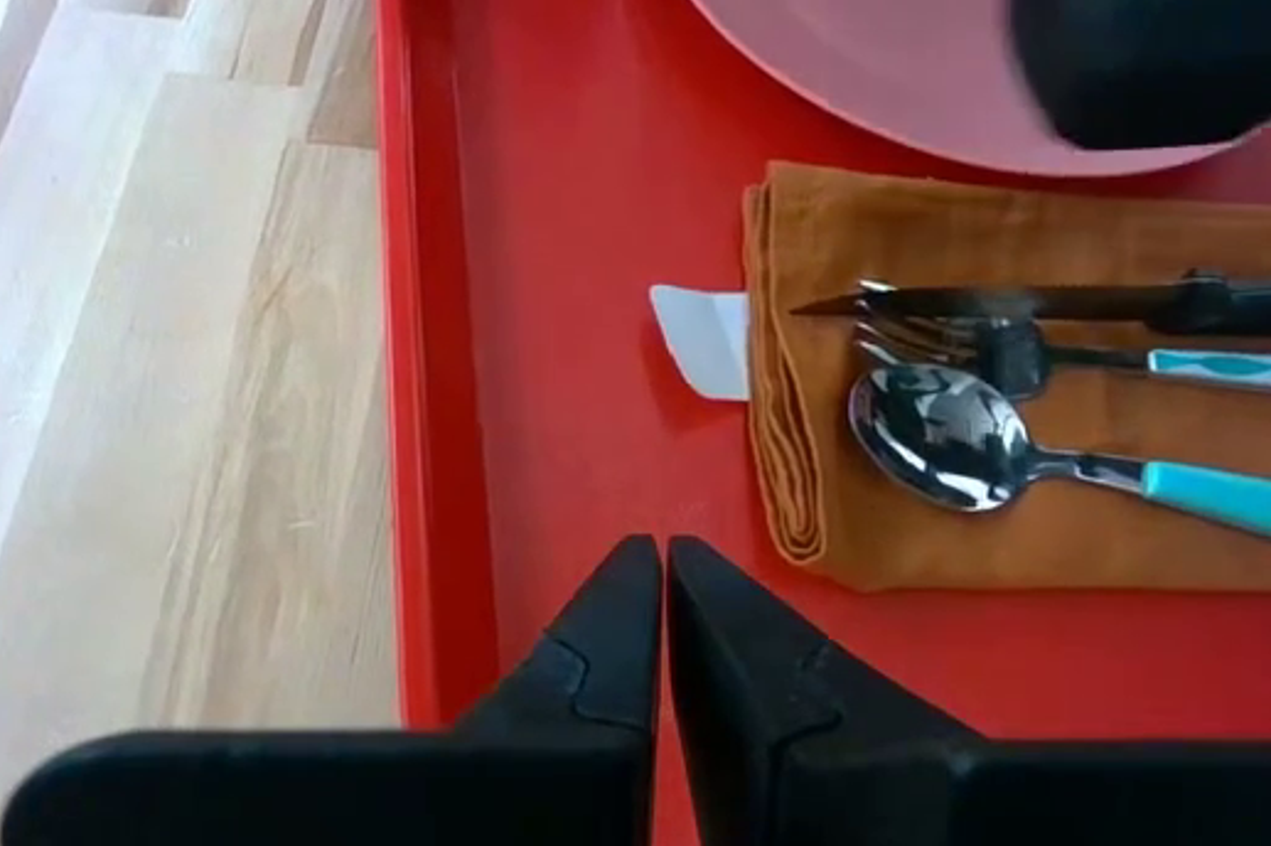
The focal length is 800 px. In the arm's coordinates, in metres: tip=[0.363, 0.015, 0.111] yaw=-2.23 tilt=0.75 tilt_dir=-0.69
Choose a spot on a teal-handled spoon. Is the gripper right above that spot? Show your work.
Teal-handled spoon: at (1235, 495)
Spot straight below the gripper: (631, 672)
Offset right in the picture ~ 0.168 m
Offset up in the picture ~ 0.045 m
Picture right, in the arm's axes = (cos(yaw), sin(yaw)) = (cos(-2.23), sin(-2.23)) = (-0.612, -0.790)
Picture up, in the arm's axes = (-sin(yaw), cos(yaw)) = (0.790, -0.612)
Move = offset right * picture right + offset up * picture up = 0.168 * (-0.612, -0.790) + 0.045 * (0.790, -0.612) = (-0.067, -0.160) m
New position = tip + move = (0.363, 0.015) + (-0.067, -0.160) = (0.296, -0.145) m
Distance to move = sqrt((-0.067)**2 + (-0.160)**2) = 0.173 m
Lined up (within 0.02 m)? 0.173 >= 0.02, so no
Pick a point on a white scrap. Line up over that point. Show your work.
White scrap: at (696, 335)
Spot straight below the gripper: (631, 672)
Offset right in the picture ~ 0.020 m
Offset up in the picture ~ 0.095 m
Picture right, in the arm's axes = (cos(yaw), sin(yaw)) = (cos(-2.23), sin(-2.23)) = (-0.612, -0.790)
Picture up, in the arm's axes = (-sin(yaw), cos(yaw)) = (0.790, -0.612)
Move = offset right * picture right + offset up * picture up = 0.020 * (-0.612, -0.790) + 0.095 * (0.790, -0.612) = (0.063, -0.074) m
New position = tip + move = (0.363, 0.015) + (0.063, -0.074) = (0.426, -0.059) m
Distance to move = sqrt(0.063**2 + (-0.074)**2) = 0.097 m
Lined up before moving (within 0.02 m)? 0.097 >= 0.02, so no
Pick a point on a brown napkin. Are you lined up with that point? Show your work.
Brown napkin: at (802, 458)
Spot straight below the gripper: (631, 672)
Offset right in the picture ~ 0.046 m
Offset up in the picture ~ 0.053 m
Picture right, in the arm's axes = (cos(yaw), sin(yaw)) = (cos(-2.23), sin(-2.23)) = (-0.612, -0.790)
Picture up, in the arm's axes = (-sin(yaw), cos(yaw)) = (0.790, -0.612)
Move = offset right * picture right + offset up * picture up = 0.046 * (-0.612, -0.790) + 0.053 * (0.790, -0.612) = (0.014, -0.069) m
New position = tip + move = (0.363, 0.015) + (0.014, -0.069) = (0.377, -0.054) m
Distance to move = sqrt(0.014**2 + (-0.069)**2) = 0.070 m
Lined up (within 0.02 m)? 0.070 >= 0.02, so no
